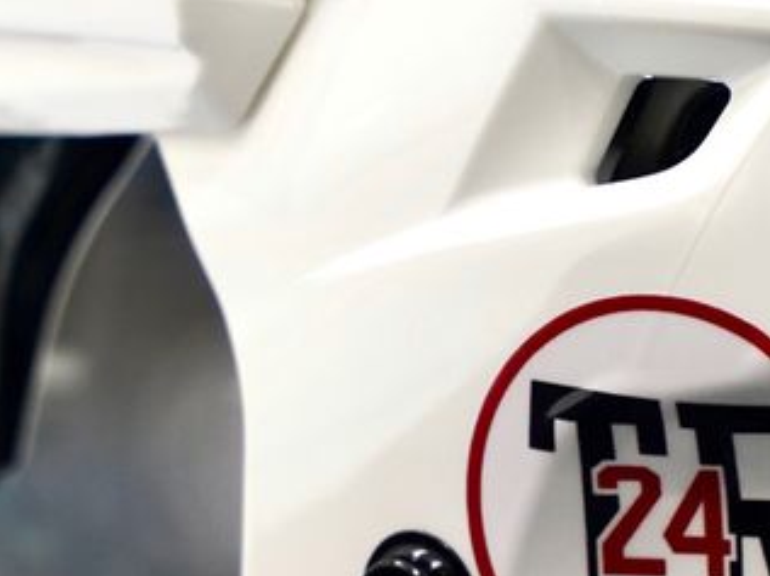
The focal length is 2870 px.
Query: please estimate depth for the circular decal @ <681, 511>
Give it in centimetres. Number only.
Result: 32.2
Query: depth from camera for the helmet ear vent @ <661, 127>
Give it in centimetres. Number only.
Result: 33.6
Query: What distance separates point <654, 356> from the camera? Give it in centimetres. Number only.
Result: 32.0
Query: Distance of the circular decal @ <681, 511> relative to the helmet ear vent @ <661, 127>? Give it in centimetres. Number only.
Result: 4.7
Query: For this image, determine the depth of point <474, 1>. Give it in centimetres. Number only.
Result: 33.2
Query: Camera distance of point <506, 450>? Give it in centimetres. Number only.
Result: 32.7
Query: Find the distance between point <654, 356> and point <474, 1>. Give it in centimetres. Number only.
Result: 4.7
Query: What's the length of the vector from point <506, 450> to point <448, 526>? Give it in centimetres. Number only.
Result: 1.1
